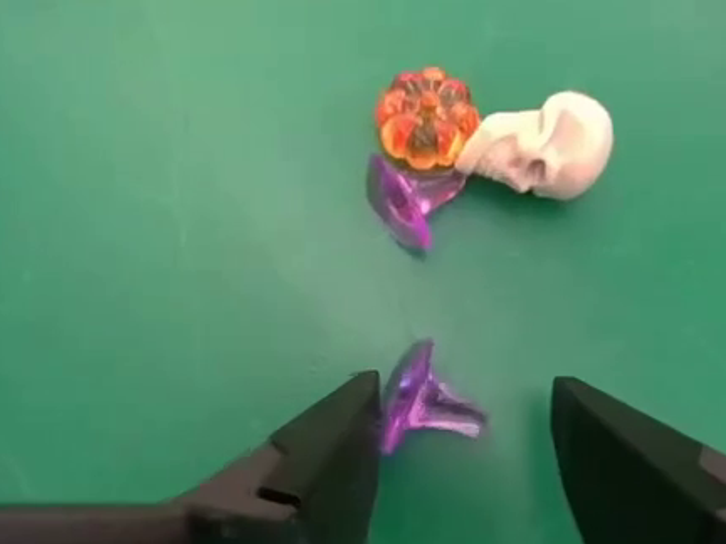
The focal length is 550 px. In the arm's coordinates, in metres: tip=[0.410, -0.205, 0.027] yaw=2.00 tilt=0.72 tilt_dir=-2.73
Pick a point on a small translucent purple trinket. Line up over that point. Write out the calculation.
Small translucent purple trinket: pixel (424, 403)
Where the gripper would land: (469, 401)
Gap right in the picture ~ -0.009 m
Gap up in the picture ~ 0.000 m
Picture right, in the arm's axes = (cos(yaw), sin(yaw)) = (cos(2.00), sin(2.00)) = (-0.416, 0.909)
Picture up, in the arm's axes = (-sin(yaw), cos(yaw)) = (-0.909, -0.416)
Move = gap right * picture right + gap up * picture up = -0.009 * (-0.416, 0.909) + 0.000 * (-0.909, -0.416) = (0.004, -0.008) m
New position = tip + move = (0.410, -0.205) + (0.004, -0.008) = (0.414, -0.213) m
Distance to move = sqrt(0.004**2 + (-0.008)**2) = 0.009 m
Lined up before moving (within 0.02 m)? 0.009 < 0.02, so yes
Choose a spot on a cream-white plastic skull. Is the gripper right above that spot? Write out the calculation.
Cream-white plastic skull: pixel (550, 145)
Where the gripper would land: (469, 401)
Gap right in the picture ~ 0.017 m
Gap up in the picture ~ 0.052 m
Picture right, in the arm's axes = (cos(yaw), sin(yaw)) = (cos(2.00), sin(2.00)) = (-0.416, 0.909)
Picture up, in the arm's axes = (-sin(yaw), cos(yaw)) = (-0.909, -0.416)
Move = gap right * picture right + gap up * picture up = 0.017 * (-0.416, 0.909) + 0.052 * (-0.909, -0.416) = (-0.054, -0.006) m
New position = tip + move = (0.410, -0.205) + (-0.054, -0.006) = (0.356, -0.211) m
Distance to move = sqrt((-0.054)**2 + (-0.006)**2) = 0.054 m
Lined up (within 0.02 m)? 0.054 >= 0.02, so no
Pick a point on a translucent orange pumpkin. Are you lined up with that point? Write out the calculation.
Translucent orange pumpkin: pixel (427, 113)
Where the gripper would land: (469, 401)
Gap right in the picture ~ -0.009 m
Gap up in the picture ~ 0.065 m
Picture right, in the arm's axes = (cos(yaw), sin(yaw)) = (cos(2.00), sin(2.00)) = (-0.416, 0.909)
Picture up, in the arm's axes = (-sin(yaw), cos(yaw)) = (-0.909, -0.416)
Move = gap right * picture right + gap up * picture up = -0.009 * (-0.416, 0.909) + 0.065 * (-0.909, -0.416) = (-0.055, -0.035) m
New position = tip + move = (0.410, -0.205) + (-0.055, -0.035) = (0.355, -0.240) m
Distance to move = sqrt((-0.055)**2 + (-0.035)**2) = 0.065 m
Lined up (within 0.02 m)? 0.065 >= 0.02, so no
